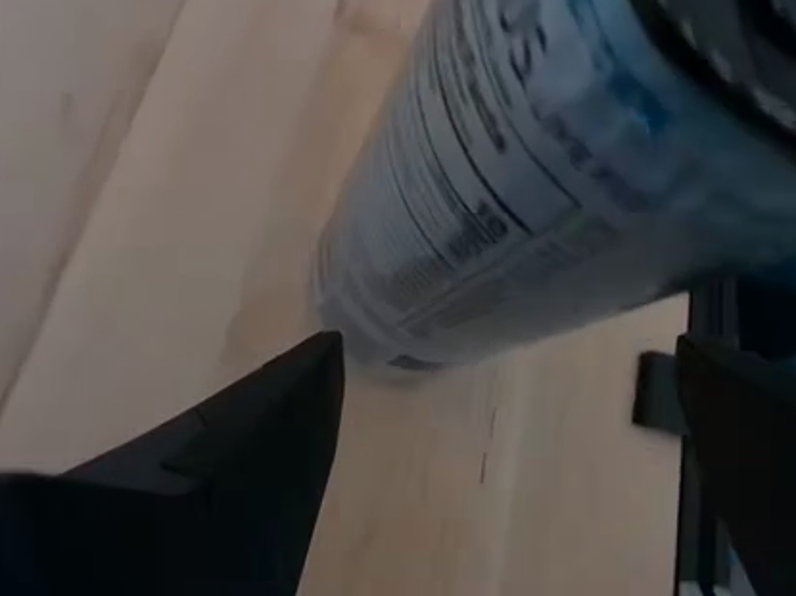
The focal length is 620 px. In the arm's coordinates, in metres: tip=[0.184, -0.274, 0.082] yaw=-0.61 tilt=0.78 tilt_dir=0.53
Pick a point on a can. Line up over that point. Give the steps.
Can: pixel (702, 75)
Where the gripper would land: (384, 416)
Offset right in the image ≈ -0.012 m (as if seen from straight overhead; perspective puts the point's pixel right of the landing spot)
Offset up in the image ≈ 0.016 m
Image right, in the arm's axes = (cos(yaw), sin(yaw)) = (cos(-0.61), sin(-0.61)) = (0.820, -0.573)
Image up, in the arm's axes = (-sin(yaw), cos(yaw)) = (0.573, 0.820)
Move = offset right · image right + offset up · image up = -0.012 · (0.820, -0.573) + 0.016 · (0.573, 0.820) = (-0.001, 0.020) m
Target = tip + move = (0.184, -0.274) + (-0.001, 0.020) = (0.183, -0.254) m
Distance to move = √((-0.001)² + 0.020²) = 0.02002 m
Lined up to begin with (within 0.02 m)? 0.02002 ≥ 0.02, so no
